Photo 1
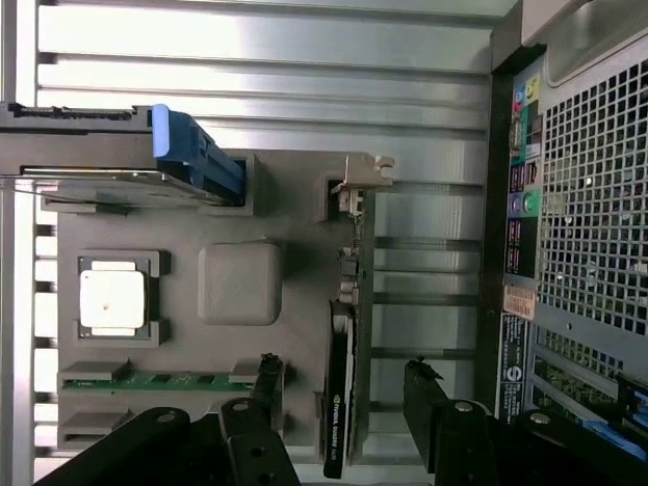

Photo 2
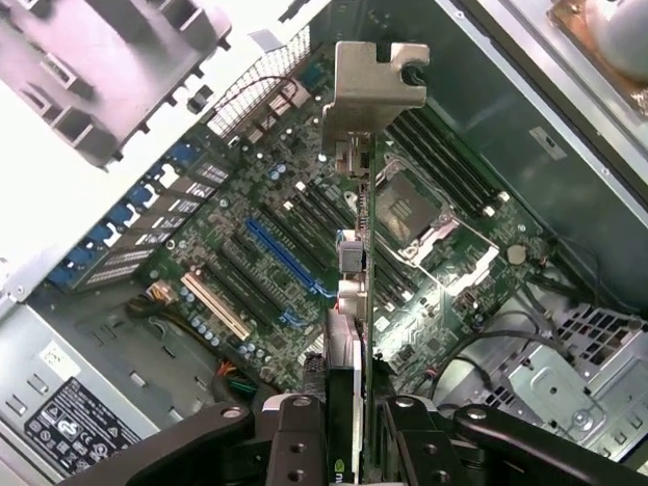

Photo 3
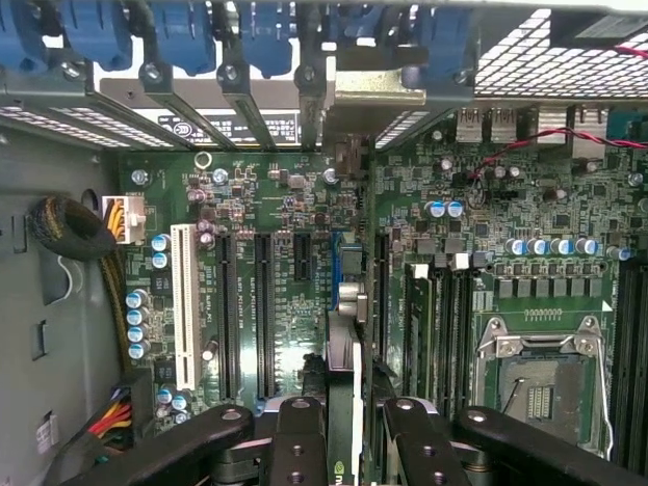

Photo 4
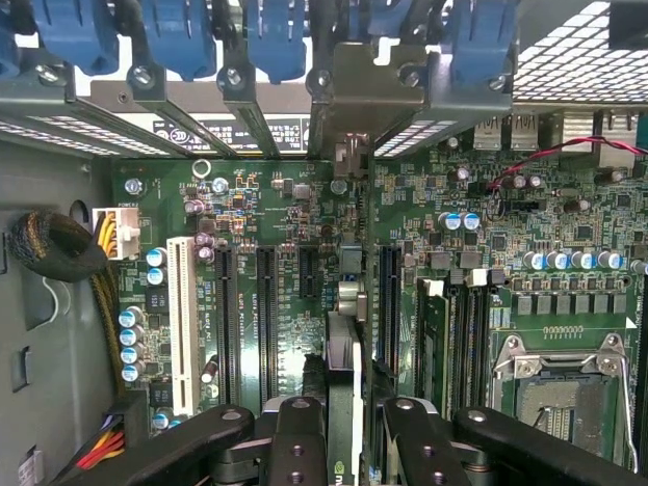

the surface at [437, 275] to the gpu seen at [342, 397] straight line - 10 cm.
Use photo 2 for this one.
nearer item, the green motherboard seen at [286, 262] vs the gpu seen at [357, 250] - The gpu.
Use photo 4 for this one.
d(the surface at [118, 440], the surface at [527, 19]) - 22 cm.
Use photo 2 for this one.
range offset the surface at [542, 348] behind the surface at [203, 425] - 24 cm.
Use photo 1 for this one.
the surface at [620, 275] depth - 17 cm.
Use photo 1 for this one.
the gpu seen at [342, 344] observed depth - 21 cm.
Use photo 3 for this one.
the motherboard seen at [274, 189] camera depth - 22 cm.
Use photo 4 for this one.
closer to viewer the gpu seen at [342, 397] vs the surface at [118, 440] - The gpu seen at [342, 397].
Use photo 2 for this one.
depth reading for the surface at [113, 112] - 42 cm.
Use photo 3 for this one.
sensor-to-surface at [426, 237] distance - 22 cm.
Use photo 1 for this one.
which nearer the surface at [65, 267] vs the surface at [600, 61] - The surface at [600, 61].
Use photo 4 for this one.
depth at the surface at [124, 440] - 19 cm.
